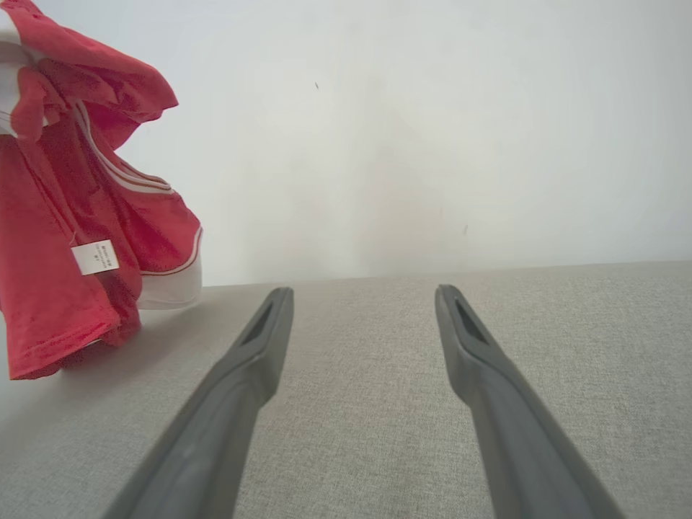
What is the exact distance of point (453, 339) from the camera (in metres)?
0.086

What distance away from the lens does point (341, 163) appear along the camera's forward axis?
58.7 centimetres

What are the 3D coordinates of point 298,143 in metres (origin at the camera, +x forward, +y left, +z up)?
(0.605, 0.076, 0.190)

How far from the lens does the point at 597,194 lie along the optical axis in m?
0.455

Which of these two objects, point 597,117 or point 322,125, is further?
point 322,125

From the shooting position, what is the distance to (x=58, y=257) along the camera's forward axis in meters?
0.357

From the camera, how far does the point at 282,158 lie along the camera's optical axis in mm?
627

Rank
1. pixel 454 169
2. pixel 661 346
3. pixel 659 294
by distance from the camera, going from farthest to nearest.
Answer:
pixel 454 169 → pixel 659 294 → pixel 661 346

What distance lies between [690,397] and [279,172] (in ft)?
1.990

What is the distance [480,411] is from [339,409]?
191 mm

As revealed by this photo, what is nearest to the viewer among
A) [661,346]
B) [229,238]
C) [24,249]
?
[661,346]

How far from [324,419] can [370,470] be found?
5.4 cm

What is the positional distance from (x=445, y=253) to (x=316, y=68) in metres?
0.343

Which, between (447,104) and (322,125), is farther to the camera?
(322,125)

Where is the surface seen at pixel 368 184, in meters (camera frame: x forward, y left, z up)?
(0.582, -0.038, 0.122)

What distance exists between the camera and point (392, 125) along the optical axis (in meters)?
0.532

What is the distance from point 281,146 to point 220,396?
0.592m

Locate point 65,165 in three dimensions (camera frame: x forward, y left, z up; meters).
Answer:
(0.361, 0.269, 0.090)

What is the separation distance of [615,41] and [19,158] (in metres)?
0.631

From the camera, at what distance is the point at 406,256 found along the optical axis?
0.604 meters

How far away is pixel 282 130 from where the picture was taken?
0.608 m

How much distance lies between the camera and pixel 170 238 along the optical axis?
1.375 ft

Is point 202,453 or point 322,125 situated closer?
point 202,453
